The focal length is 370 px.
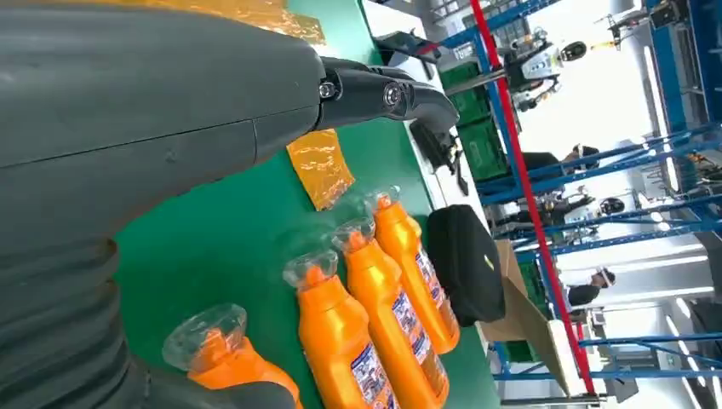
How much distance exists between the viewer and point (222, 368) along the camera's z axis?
0.26m

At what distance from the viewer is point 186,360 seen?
256 millimetres

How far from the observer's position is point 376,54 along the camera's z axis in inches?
33.28
